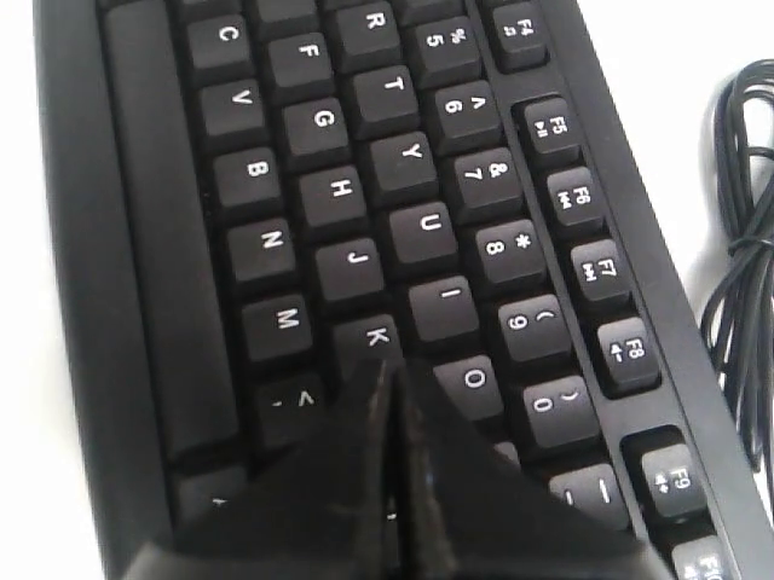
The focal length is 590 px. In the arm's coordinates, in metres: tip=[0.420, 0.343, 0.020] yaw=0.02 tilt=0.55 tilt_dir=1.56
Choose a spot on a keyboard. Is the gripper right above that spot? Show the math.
Keyboard: at (350, 181)
Going straight down, the gripper lands at: (390, 428)
Offset right in the picture ≈ -0.011 m
Offset up in the picture ≈ 0.058 m
Picture right, in the arm's axes = (cos(yaw), sin(yaw)) = (cos(0.02), sin(0.02)) = (1.000, 0.020)
Picture up, in the arm's axes = (-sin(yaw), cos(yaw)) = (-0.020, 1.000)
Move = offset right × picture right + offset up × picture up = -0.011 × (1.000, 0.020) + 0.058 × (-0.020, 1.000) = (-0.012, 0.058) m
Goal = tip + move = (0.420, 0.343) + (-0.012, 0.058) = (0.408, 0.401) m
Length of the move = √((-0.012)² + 0.058²) = 0.059 m
Lined up (within 0.02 m)? 0.059 ≥ 0.02, so no
